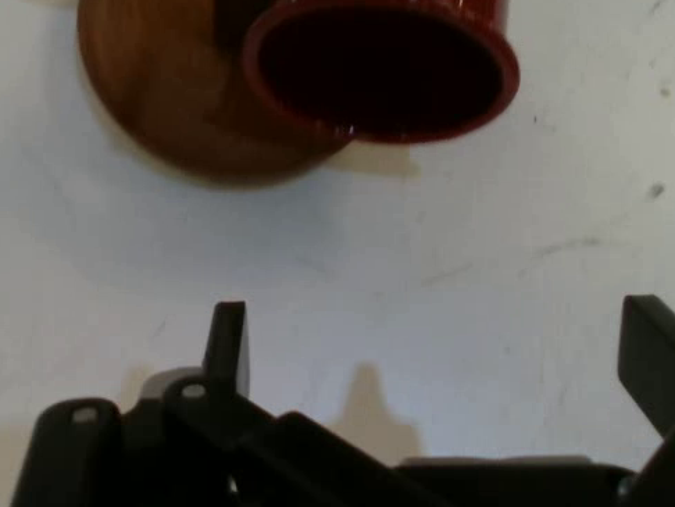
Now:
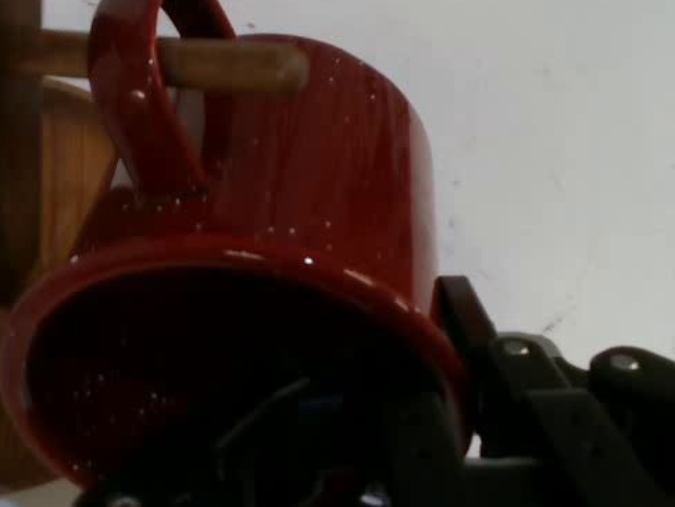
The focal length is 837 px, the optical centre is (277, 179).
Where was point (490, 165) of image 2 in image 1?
out of view
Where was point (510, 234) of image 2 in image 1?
out of view
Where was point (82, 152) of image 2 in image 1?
out of view
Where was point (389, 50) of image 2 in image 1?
out of view
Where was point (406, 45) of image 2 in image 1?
out of view
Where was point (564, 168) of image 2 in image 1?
out of view
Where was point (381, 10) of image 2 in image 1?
out of view
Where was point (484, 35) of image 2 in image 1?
out of view
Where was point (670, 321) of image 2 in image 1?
out of view
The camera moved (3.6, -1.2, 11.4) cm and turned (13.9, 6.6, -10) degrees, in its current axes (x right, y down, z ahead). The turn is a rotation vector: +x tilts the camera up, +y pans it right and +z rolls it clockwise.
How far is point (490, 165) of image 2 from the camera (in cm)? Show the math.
Match in image 1: out of view, so can't triangulate
Estimated depth ≈ 37.5 cm
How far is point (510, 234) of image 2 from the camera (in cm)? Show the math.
Match in image 1: out of view, so can't triangulate
Estimated depth ≈ 35.9 cm
